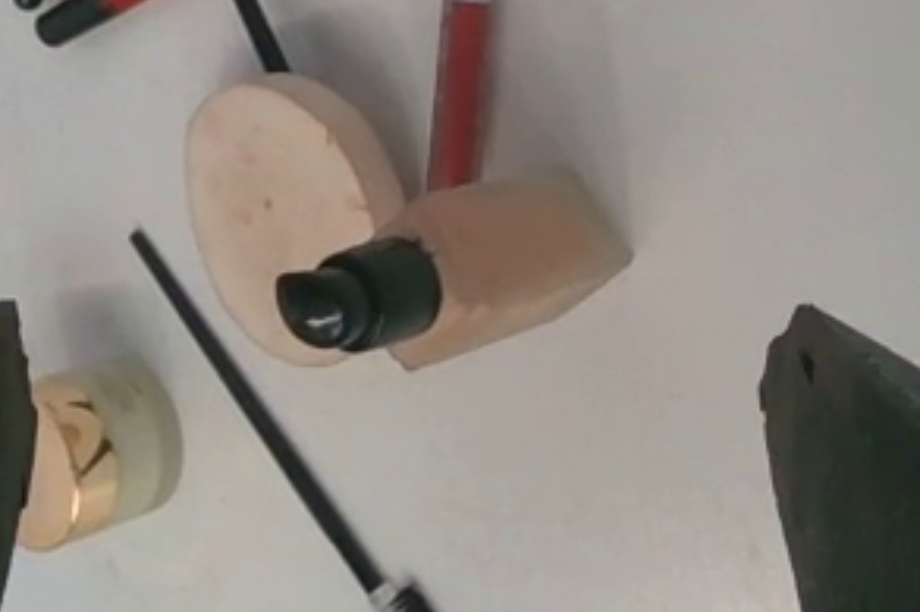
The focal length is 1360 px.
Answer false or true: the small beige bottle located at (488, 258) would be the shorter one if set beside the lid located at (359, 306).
false

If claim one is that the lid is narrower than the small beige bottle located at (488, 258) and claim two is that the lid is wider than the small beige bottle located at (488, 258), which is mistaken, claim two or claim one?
claim two

